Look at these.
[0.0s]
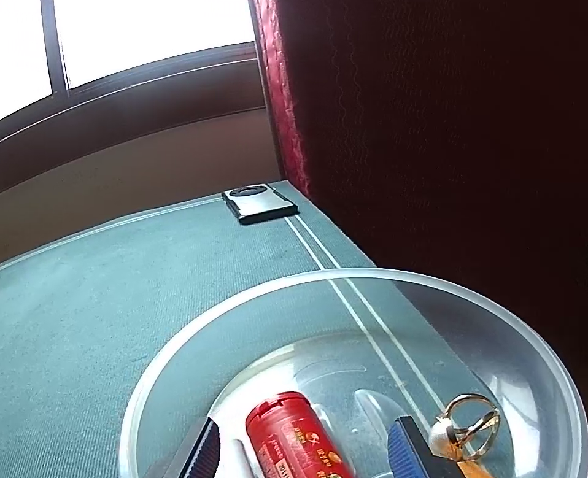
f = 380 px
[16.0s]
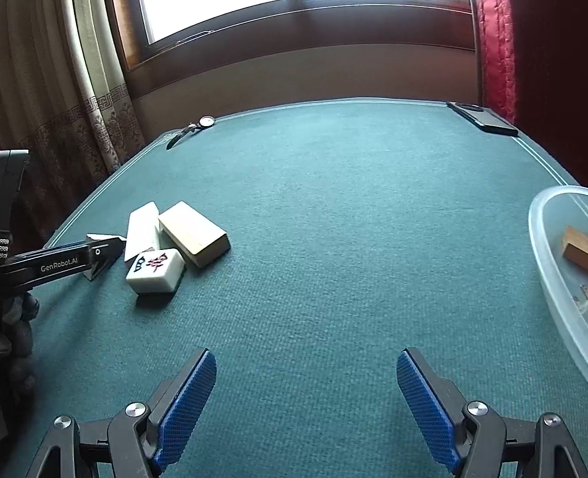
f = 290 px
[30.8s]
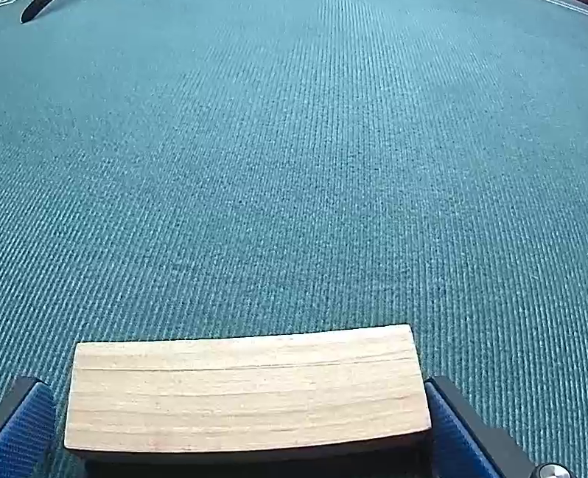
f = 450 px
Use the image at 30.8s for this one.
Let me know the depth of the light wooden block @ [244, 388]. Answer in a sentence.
From the lens, the light wooden block @ [244, 388] is about 10.4 centimeters away.
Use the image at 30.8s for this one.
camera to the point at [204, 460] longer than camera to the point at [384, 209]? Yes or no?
No.
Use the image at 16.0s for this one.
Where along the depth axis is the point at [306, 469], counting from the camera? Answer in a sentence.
Looking through the camera, the point at [306, 469] is about 9.4 centimeters away.
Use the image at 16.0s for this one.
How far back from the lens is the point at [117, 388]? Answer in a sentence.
The point at [117, 388] has a depth from the camera of 13.8 centimeters.
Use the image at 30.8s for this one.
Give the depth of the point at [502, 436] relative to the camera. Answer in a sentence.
In camera coordinates, the point at [502, 436] has a depth of 8.4 centimeters.
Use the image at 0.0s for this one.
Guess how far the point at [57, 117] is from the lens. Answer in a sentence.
The range from the camera to the point at [57, 117] is 66.9 centimeters.
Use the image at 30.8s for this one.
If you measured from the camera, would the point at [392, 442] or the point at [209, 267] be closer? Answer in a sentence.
Looking at the point at [392, 442] and the point at [209, 267], what sits nearer the lens is the point at [392, 442].
